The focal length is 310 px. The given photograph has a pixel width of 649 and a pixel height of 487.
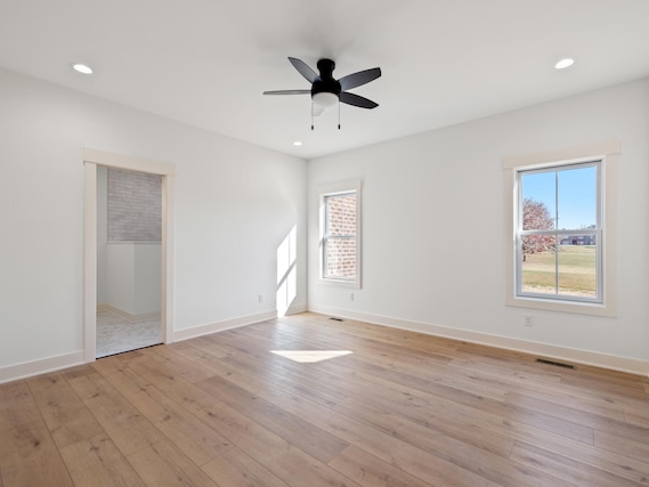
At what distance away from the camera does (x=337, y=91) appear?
262 cm

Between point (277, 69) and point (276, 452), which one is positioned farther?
point (277, 69)

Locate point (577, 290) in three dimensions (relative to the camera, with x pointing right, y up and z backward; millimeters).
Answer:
(2773, -511, -3296)

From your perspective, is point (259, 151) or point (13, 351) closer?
point (13, 351)

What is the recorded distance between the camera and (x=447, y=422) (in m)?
2.15

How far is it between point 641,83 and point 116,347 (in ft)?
20.7

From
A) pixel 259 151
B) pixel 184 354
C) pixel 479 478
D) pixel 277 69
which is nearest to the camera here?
pixel 479 478

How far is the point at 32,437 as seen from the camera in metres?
2.08

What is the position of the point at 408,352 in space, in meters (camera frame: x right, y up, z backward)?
(0.98, -1.26, -3.54)

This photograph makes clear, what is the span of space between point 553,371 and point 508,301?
0.84 meters

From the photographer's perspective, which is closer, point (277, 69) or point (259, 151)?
point (277, 69)

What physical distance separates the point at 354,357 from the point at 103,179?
5508 mm

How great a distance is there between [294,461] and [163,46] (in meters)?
3.14

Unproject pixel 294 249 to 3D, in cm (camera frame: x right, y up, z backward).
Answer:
(-52, -10, -560)

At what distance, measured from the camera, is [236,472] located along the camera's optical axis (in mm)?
1715

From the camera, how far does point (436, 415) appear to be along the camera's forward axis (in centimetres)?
223

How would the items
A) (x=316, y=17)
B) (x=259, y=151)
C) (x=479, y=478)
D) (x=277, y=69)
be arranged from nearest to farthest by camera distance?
(x=479, y=478), (x=316, y=17), (x=277, y=69), (x=259, y=151)

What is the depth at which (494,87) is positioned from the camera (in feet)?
10.1

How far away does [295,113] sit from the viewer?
3.73 m

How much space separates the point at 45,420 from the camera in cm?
228

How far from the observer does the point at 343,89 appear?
2.68 m

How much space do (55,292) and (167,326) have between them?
1187mm

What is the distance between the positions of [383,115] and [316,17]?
1.81 metres
